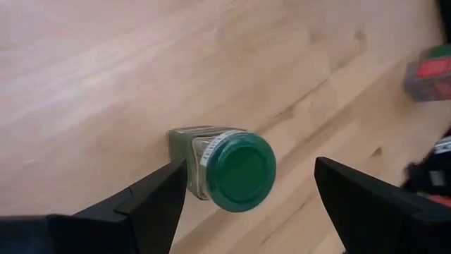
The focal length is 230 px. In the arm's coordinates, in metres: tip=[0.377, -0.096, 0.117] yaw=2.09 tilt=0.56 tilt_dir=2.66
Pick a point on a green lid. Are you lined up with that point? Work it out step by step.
Green lid: at (239, 169)
Where the gripper would land: (235, 164)
Gap right in the image ≈ 0.002 m
Gap up in the image ≈ -0.002 m
Image right, in the arm's axes = (cos(yaw), sin(yaw)) = (cos(2.09), sin(2.09)) = (-0.496, 0.868)
Image up, in the arm's axes = (-sin(yaw), cos(yaw)) = (-0.868, -0.496)
Move = gap right · image right + gap up · image up = 0.002 · (-0.496, 0.868) + (-0.002) · (-0.868, -0.496) = (0.001, 0.003) m
Goal = tip + move = (0.377, -0.096) + (0.001, 0.003) = (0.378, -0.093) m
Length of the move = √(0.001² + 0.003²) = 0.003 m
Lined up (within 0.02 m)? 0.003 < 0.02, so yes
